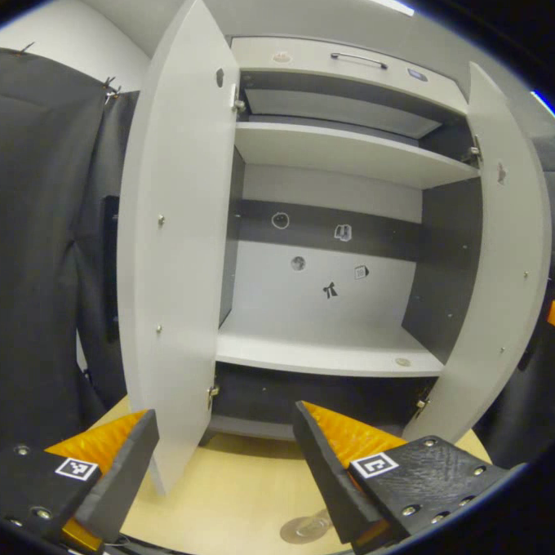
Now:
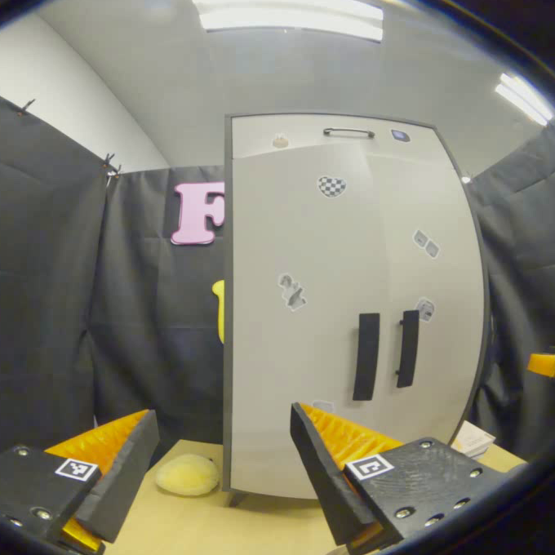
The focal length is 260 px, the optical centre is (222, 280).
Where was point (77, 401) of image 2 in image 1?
[60, 315]
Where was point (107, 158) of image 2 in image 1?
[107, 81]
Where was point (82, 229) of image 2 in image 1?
[76, 145]
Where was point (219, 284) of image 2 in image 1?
hidden
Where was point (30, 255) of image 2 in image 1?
[20, 171]
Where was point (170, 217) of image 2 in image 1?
hidden
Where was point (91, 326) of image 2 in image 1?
[78, 237]
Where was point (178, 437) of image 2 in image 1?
hidden
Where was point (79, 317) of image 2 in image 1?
[66, 231]
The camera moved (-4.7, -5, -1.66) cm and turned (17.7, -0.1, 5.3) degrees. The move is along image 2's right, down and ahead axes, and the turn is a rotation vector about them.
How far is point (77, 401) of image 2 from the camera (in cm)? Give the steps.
Same point in image 1: (60, 315)
Lens distortion: too large to triangulate
Depth by eye ≈ 74.4 cm
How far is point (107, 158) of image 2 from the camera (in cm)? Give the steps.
Same point in image 1: (107, 81)
Lens distortion: too large to triangulate
Depth by eye ≈ 114.4 cm
